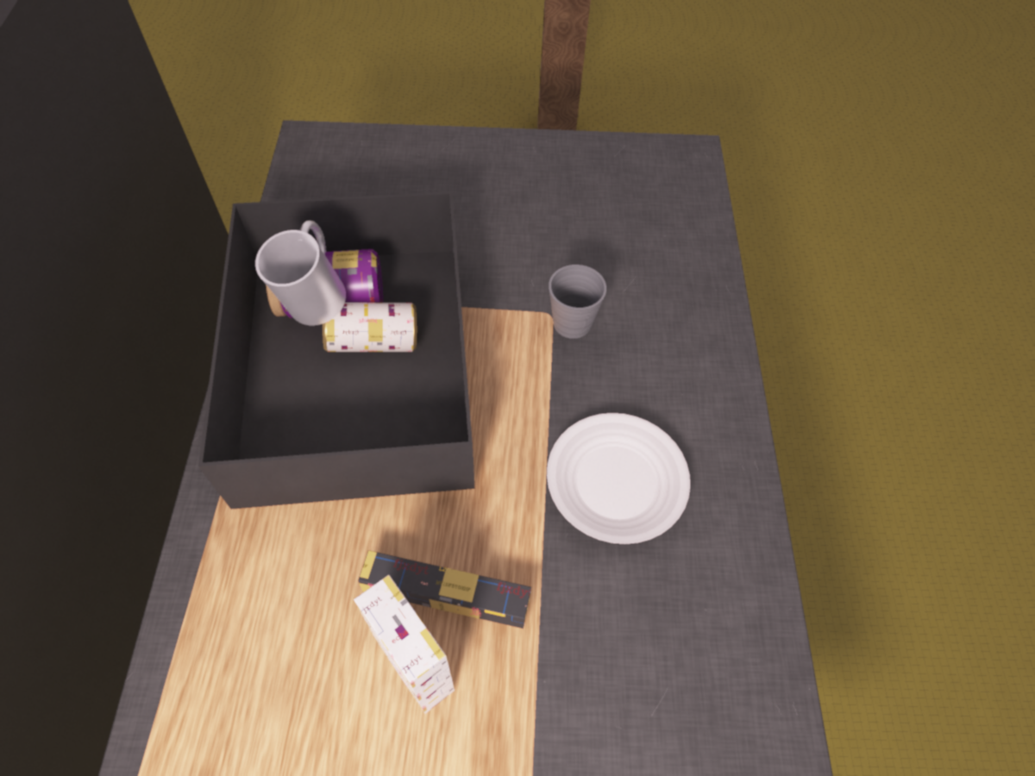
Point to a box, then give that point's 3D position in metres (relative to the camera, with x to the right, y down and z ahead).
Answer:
(406,643), at (-0.100, 0.231, 0.681)

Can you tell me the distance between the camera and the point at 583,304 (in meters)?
1.086

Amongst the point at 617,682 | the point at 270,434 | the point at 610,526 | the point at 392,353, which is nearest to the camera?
the point at 617,682

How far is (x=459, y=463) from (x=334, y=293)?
273 mm

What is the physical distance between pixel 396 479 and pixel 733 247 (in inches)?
25.31

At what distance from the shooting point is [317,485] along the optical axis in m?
0.893

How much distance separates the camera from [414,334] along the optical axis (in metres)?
1.004

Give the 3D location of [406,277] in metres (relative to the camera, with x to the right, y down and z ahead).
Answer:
(-0.165, -0.165, 1.122)

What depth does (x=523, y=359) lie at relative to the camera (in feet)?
3.456

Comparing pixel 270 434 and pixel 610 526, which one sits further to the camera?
pixel 270 434

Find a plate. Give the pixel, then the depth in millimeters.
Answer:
(618, 478), 956 millimeters

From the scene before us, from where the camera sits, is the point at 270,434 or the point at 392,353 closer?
the point at 270,434

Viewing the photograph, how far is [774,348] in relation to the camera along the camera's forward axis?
1819 mm

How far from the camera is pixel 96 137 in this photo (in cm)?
106.4

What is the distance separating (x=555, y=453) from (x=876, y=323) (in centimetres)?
126.5

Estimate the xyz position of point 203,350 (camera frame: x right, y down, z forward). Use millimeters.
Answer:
(-608, -73, 1457)

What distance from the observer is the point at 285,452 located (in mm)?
965

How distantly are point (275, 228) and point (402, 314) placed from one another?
0.795 feet

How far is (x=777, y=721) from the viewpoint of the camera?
813 mm
